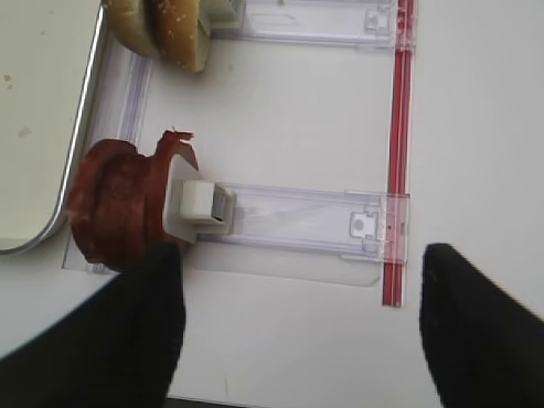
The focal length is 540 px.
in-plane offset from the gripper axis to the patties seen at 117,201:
left by 89 mm; down by 51 mm
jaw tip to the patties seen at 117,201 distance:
168 mm
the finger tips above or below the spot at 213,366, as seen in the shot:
above
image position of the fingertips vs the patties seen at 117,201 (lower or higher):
lower
